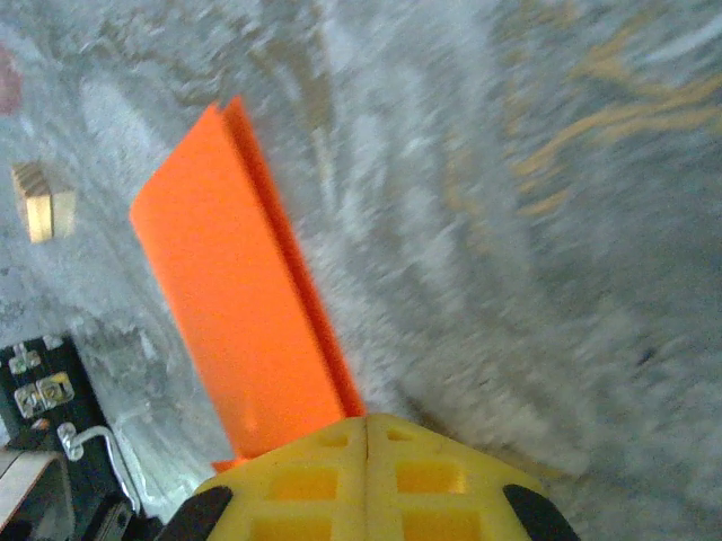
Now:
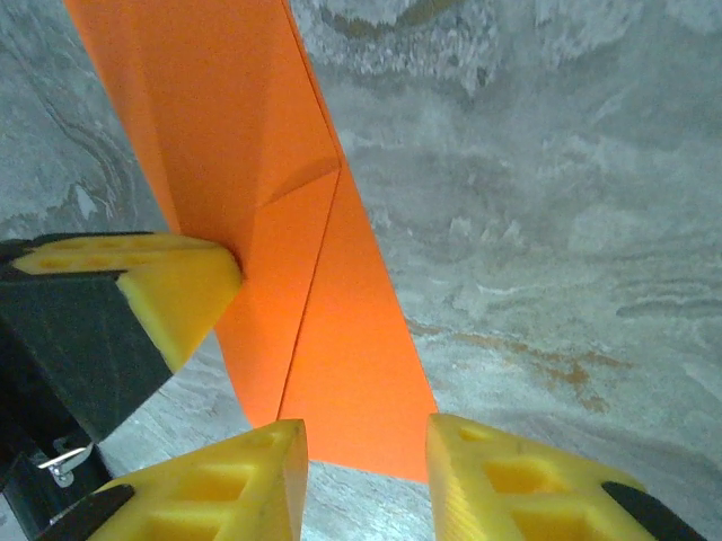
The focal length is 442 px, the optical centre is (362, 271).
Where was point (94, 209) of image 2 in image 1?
[155, 356]
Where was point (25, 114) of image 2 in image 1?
[99, 252]
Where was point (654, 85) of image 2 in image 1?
out of view
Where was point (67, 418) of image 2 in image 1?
out of view
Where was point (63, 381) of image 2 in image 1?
out of view
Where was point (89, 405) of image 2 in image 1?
out of view
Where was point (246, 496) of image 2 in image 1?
on the gripper
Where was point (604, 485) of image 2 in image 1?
on the gripper
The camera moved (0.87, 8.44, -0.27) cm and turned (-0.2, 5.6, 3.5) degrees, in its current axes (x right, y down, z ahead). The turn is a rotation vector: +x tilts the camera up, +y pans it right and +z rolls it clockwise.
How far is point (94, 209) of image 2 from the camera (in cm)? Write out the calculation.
Same point in image 1: (155, 356)
Lens distortion: small
Without the rotation = (155, 356) rotated by (0.2, -5.6, -3.5) degrees = (106, 373)
Parallax in y = 373 − 209 = 164 px
Pixels from centre = 373 − 271 = 102 px
Depth = (focal length × move down − pixels from centre × move ahead) / parallax = (442 × 8.44 − 102 × (-0.27)) / 164 = (3730.48 − (-27.54)) / 164 = 3758.02 / 164 = 22.9 cm
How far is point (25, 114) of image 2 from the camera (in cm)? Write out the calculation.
Same point in image 1: (99, 252)
Lens distortion: small
Without the rotation = (99, 252) rotated by (0.2, -5.6, -3.5) degrees = (36, 268)
Parallax in y = 268 − 114 = 154 px
Pixels from centre = 268 − 271 = -3 px
Depth = (focal length × move down − pixels from centre × move ahead) / parallax = (442 × 8.44 − (-3) × (-0.27)) / 154 = (3730.48 − 0.81) / 154 = 3729.67 / 154 = 24.2 cm
